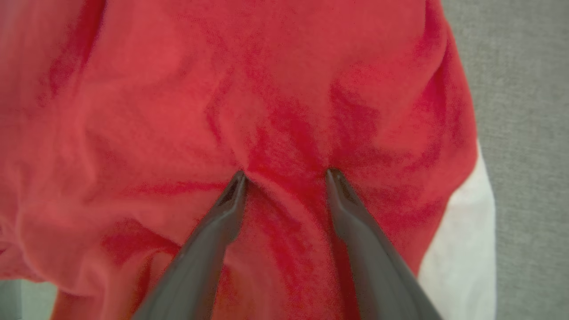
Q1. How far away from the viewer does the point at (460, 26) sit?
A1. 8.7 cm

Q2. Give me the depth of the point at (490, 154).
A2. 8.8 cm

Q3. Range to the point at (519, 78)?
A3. 8.5 cm

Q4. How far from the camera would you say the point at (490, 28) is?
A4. 8.6 cm

